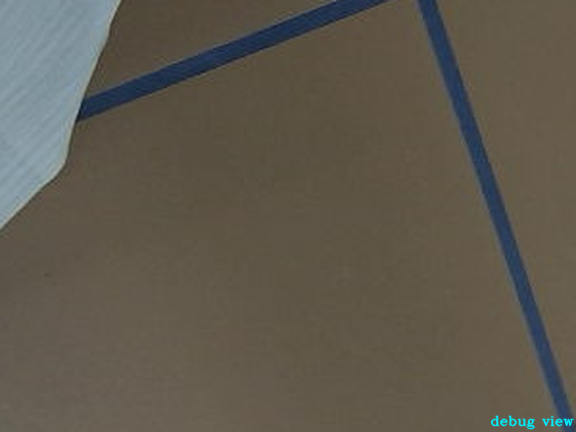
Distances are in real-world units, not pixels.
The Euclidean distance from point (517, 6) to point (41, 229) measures 29.3 cm.
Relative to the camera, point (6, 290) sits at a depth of 53.3 cm.
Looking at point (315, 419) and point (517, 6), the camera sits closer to point (517, 6).
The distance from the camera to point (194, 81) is 49.4 cm.
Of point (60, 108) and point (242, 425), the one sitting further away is point (242, 425).
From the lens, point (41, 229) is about 52.0 cm away.
